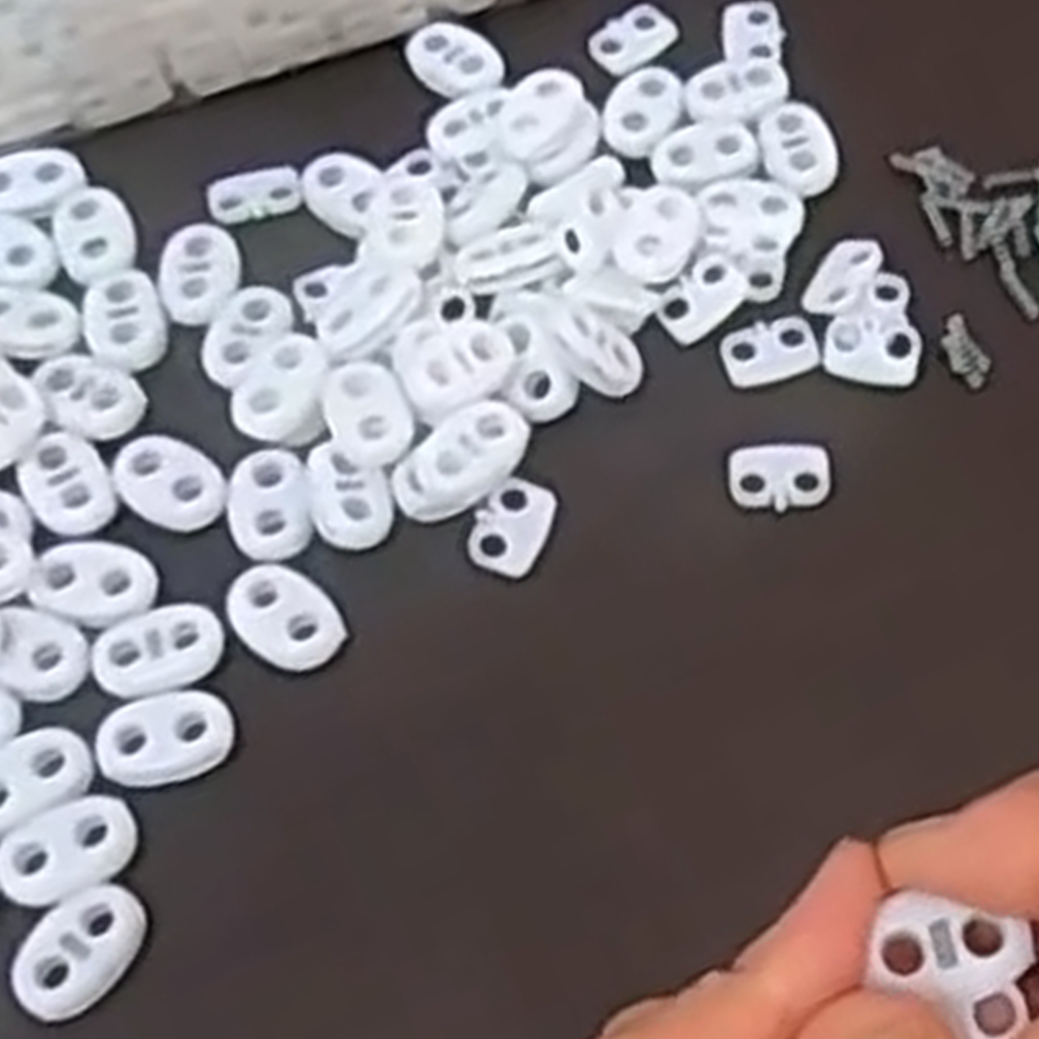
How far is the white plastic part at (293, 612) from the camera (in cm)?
32.3
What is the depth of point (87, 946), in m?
0.291
